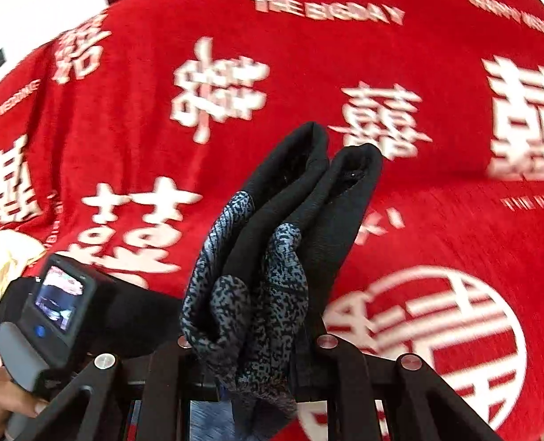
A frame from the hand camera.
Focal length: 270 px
Operator: Tell me the distance from the camera to the spot at pixel (192, 108).
Robot: around 19.7 inches
Operator: Give me the range from the camera to the spot at pixel (467, 147).
Robot: around 17.8 inches
Operator: Give me the depth of the spot at pixel (371, 93).
Robot: around 18.6 inches
